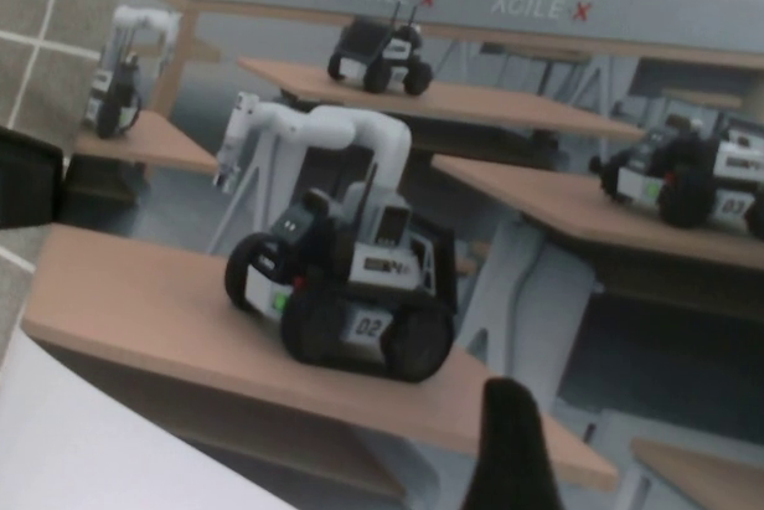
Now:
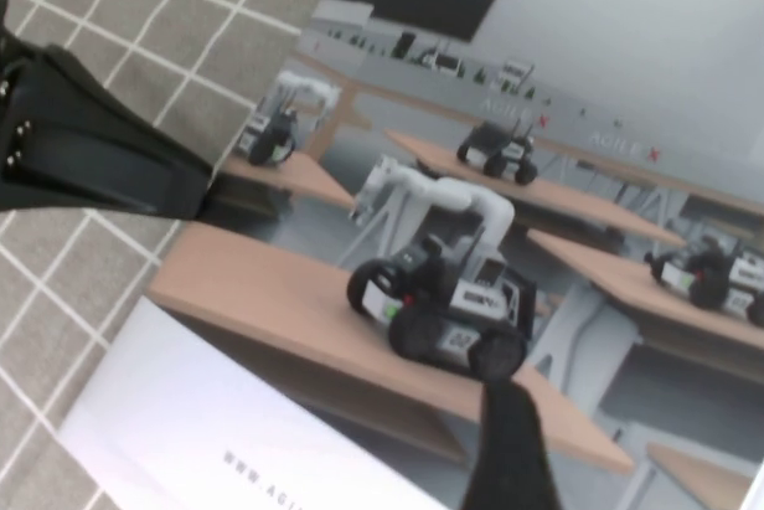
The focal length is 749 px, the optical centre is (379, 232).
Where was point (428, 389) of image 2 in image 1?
[338, 399]
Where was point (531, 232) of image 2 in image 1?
[436, 159]
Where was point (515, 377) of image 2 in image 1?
[444, 368]
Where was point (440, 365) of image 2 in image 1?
[349, 366]
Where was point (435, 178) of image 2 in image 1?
[307, 109]
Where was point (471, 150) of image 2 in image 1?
[345, 61]
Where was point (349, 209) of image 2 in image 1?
[212, 173]
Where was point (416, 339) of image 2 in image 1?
[315, 335]
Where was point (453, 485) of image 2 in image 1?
out of view
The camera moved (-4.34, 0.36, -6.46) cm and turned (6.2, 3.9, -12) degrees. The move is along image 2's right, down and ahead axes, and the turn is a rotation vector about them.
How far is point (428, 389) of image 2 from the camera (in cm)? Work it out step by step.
Same point in image 1: (338, 399)
Lens distortion: small
Corrected for the turn = (338, 399) rotated by (-6.2, -3.9, 12) degrees = (241, 469)
Parallax in x = 241 - 428 = -187 px
Pixels from centre = 241 - 379 = -138 px
Depth = (focal length * move right - pixels from centre * move ahead) / parallax = (749 * (-4.34) - (-138) * (-6.46)) / (-187) = (-3250.66 - 891.48) / (-187) = -4142.14 / (-187) = 22.2 cm
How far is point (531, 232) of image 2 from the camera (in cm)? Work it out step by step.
Same point in image 1: (436, 159)
Lens distortion: small
Corrected for the turn = (436, 159) rotated by (-6.2, -3.9, 12) degrees = (390, 248)
Parallax in x = 390 - 531 = -141 px
Pixels from centre = 390 - 379 = 11 px
Depth = (focal length * move right - pixels from centre * move ahead) / parallax = (749 * (-4.34) - 11 * (-6.46)) / (-141) = (-3250.66 - (-71.06)) / (-141) = -3179.6 / (-141) = 22.6 cm
